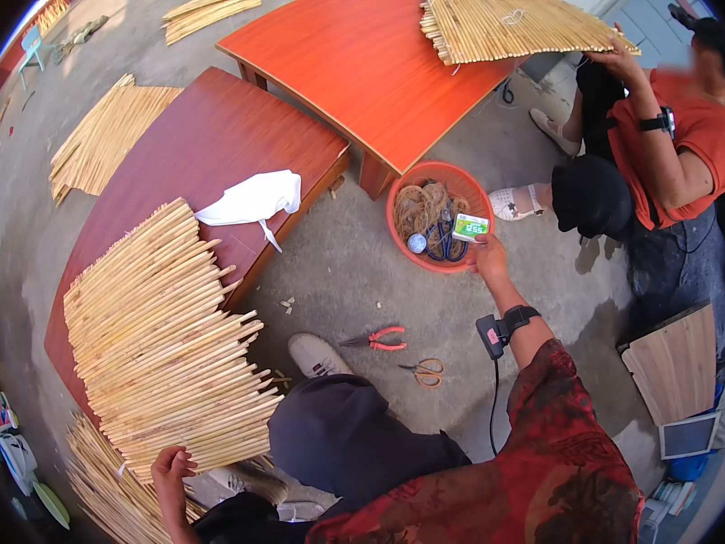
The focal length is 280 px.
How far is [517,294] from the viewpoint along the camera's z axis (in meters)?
0.410

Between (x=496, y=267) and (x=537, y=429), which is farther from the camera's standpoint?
(x=496, y=267)

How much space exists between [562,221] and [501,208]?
0.779 ft

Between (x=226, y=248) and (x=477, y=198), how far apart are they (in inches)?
23.44

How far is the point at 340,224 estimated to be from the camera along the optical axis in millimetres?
684

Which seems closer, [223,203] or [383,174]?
[223,203]

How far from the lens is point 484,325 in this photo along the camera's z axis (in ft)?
1.360

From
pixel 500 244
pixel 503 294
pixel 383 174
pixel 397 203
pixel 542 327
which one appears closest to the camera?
pixel 542 327

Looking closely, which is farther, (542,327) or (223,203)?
(223,203)

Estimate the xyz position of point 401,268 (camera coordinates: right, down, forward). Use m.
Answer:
(0.099, -0.008, 0.696)

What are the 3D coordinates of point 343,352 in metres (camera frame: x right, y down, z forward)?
(-0.046, 0.194, 0.656)

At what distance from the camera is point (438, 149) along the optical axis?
72.8 cm

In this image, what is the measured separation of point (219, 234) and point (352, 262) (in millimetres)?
327

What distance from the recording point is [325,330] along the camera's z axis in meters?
0.656

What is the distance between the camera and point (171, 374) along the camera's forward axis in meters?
0.403

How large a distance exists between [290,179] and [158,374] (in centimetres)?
44.4

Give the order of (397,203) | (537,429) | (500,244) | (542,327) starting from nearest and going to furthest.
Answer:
(537,429), (542,327), (500,244), (397,203)

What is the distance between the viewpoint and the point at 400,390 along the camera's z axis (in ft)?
2.179

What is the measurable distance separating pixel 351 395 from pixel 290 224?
13.41 inches

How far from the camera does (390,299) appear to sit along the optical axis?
26.95 inches

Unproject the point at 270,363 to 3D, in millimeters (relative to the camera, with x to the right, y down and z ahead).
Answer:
(-224, 221, 625)

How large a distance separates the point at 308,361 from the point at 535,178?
90.3cm

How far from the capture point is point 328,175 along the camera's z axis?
1.692 ft
